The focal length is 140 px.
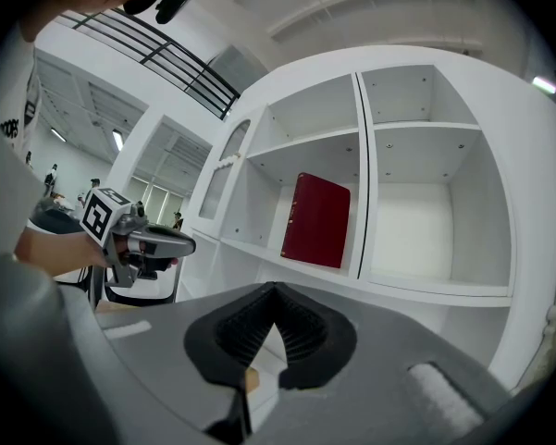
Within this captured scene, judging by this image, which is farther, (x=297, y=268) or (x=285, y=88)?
(x=285, y=88)

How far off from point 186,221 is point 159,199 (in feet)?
17.646

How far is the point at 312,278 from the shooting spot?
0.469m

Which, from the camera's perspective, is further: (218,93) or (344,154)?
(218,93)

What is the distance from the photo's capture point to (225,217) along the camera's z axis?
447 millimetres

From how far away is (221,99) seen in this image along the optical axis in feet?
5.659

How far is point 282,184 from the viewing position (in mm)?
638

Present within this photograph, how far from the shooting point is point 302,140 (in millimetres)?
346

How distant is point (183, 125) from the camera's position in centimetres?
129.1

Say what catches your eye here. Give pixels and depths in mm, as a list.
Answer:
- book (316,220): 349 mm

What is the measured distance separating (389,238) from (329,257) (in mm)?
204

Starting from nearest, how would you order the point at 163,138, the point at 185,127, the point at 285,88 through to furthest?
the point at 285,88
the point at 185,127
the point at 163,138

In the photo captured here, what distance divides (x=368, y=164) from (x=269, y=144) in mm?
462

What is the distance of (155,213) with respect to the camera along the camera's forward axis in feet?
15.614

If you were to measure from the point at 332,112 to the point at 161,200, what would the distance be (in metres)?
6.859

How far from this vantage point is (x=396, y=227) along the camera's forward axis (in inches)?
13.95

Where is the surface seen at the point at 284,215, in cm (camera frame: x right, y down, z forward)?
(2.9, -3.2, 61.1)

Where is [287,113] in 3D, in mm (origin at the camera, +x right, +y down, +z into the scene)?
(45, -506, 546)
